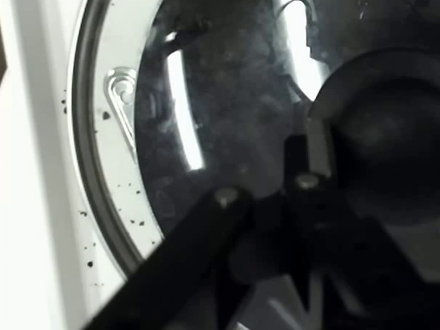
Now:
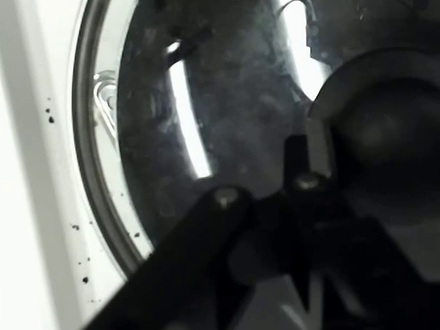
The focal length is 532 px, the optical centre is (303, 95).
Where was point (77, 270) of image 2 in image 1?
[82, 255]
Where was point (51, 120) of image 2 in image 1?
[65, 111]
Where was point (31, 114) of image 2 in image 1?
[48, 106]
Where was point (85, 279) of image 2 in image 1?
[90, 263]
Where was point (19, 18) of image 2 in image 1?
[41, 14]
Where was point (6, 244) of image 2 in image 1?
[17, 228]
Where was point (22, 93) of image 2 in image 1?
[41, 86]
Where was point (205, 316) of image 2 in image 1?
on the gripper
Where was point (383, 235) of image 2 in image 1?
on the gripper
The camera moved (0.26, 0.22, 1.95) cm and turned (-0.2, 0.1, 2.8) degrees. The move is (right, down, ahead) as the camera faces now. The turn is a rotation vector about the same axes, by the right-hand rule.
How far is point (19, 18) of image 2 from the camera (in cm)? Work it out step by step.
Match in image 1: (41, 14)
Lens distortion: small
With the camera's turn undone = (41, 14) rotated by (0.2, -0.1, -2.8) degrees = (36, 25)
Disparity in x = 36 − 19 = 17 px
Pixels from centre = 36 − 303 = -267 px
Depth = (focal length × move right − pixels from centre × move ahead) ÷ disparity = (532 × 0.26 − (-267) × 1.95) ÷ 17 = (138.32 − (-520.65)) ÷ 17 = 658.97 ÷ 17 = 38.8 cm
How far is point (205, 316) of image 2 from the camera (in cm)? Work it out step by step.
Match in image 1: it moves with the camera, so can't triangulate
Estimated depth ≈ 9.4 cm
